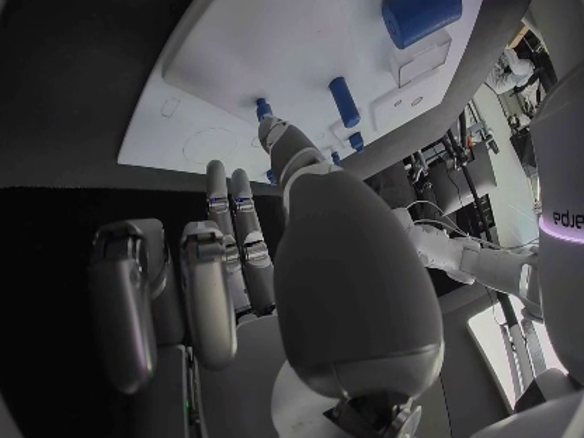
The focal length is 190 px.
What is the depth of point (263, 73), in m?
0.122
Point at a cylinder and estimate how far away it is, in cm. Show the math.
Pixel: (347, 108)
Edge pixels: (335, 78), (354, 125)
Span in the image = √((354 - 335)² + (125 - 78)²) = 51 px
Physical span ≈ 3.9 cm
Depth = focal length × physical span / span in the image = 190 × 3.9 / 51 = 14.5 cm
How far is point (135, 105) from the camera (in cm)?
11.0
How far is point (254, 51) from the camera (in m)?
0.103
